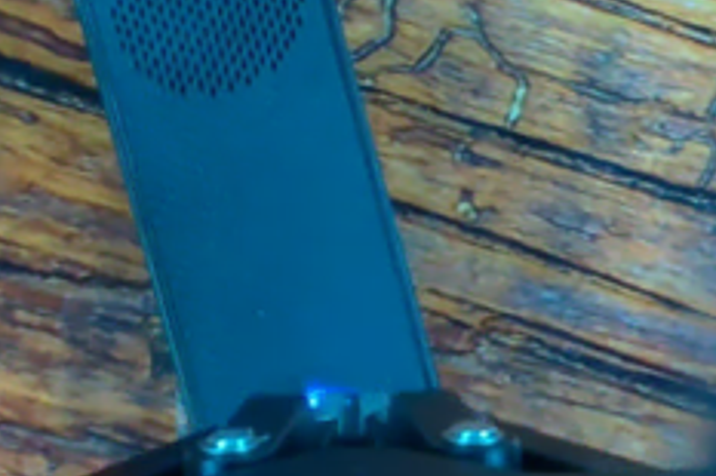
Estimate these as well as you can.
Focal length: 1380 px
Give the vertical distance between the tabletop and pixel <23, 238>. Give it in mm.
~0 mm
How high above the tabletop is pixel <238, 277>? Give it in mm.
~57 mm
